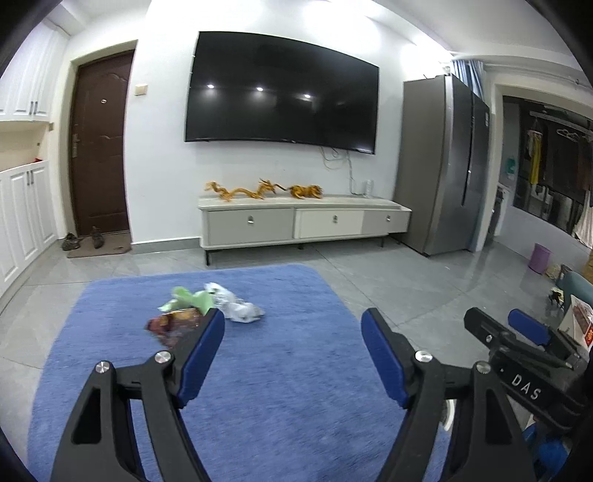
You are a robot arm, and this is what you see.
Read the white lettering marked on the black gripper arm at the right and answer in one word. DAS
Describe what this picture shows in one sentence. A bright living room with a large TV on a white wall above a low cabinet with golden ornaments, a tall grey fridge to the right, and a few crumpled wrappers on a blue rug in front of black and blue gripper jaws.
Any idea how far the green wrapper at (189, 300) is from the white crumpled wrapper at (237, 307) in cm? 8.4 cm.
Work out whether the green wrapper at (189, 300) or the spot at pixel (288, 214) is the more distant one. The spot at pixel (288, 214).
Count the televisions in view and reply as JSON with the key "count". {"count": 1}
